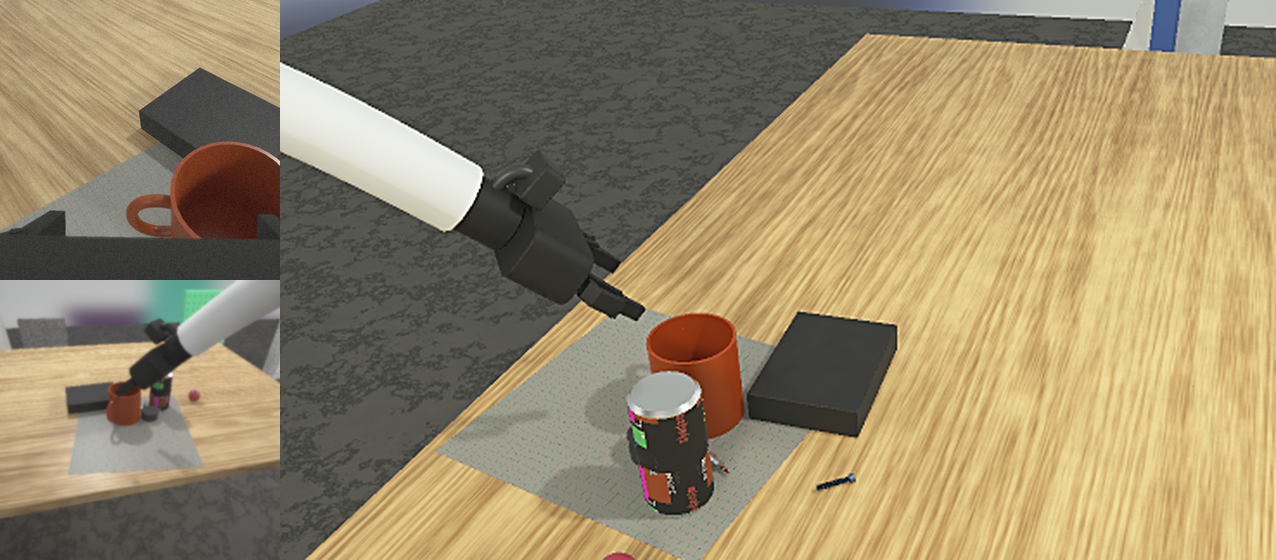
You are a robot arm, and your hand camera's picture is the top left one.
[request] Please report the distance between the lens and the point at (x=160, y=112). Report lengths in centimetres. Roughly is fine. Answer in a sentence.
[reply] From the lens, the point at (x=160, y=112) is about 34 cm away.
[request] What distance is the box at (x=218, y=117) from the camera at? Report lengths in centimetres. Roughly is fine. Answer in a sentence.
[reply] The box at (x=218, y=117) is at a depth of 32 cm.
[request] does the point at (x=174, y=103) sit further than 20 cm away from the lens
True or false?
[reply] True
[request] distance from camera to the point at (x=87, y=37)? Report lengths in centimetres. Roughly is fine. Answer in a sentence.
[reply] The point at (x=87, y=37) has a depth from the camera of 53 cm.
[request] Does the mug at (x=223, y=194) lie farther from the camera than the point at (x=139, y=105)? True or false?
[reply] False
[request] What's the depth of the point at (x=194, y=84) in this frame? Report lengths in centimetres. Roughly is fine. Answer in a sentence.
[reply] The distance between the lens and the point at (x=194, y=84) is 37 cm.
